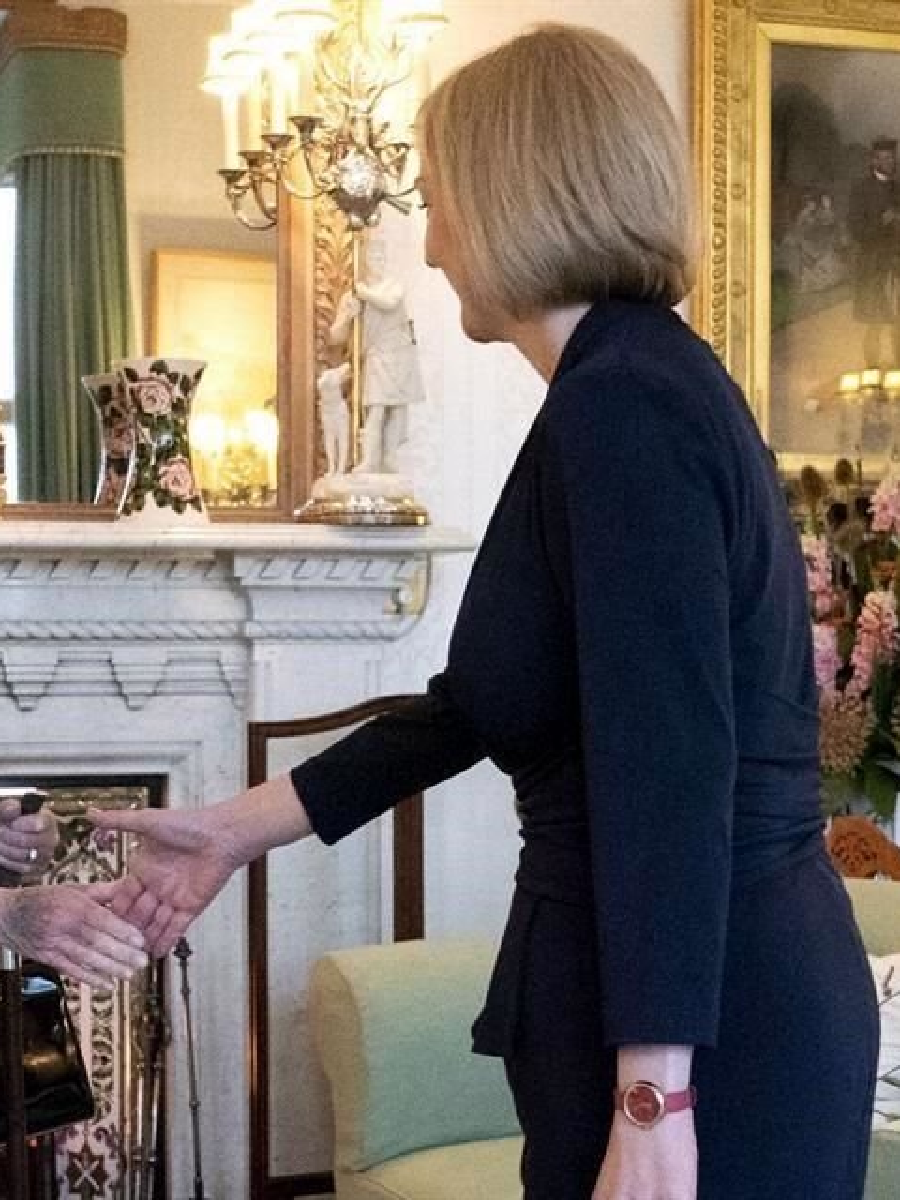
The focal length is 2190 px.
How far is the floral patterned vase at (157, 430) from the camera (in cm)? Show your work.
Endpoints: (163, 357), (162, 520)
Physical span ≈ 31.1 cm
Apparent span = √((163 − 162)² + (520 − 357)²) = 163 px
Depth = focal length × physical span / apparent span = 2190 × 31.1 / 163 = 417.8 cm
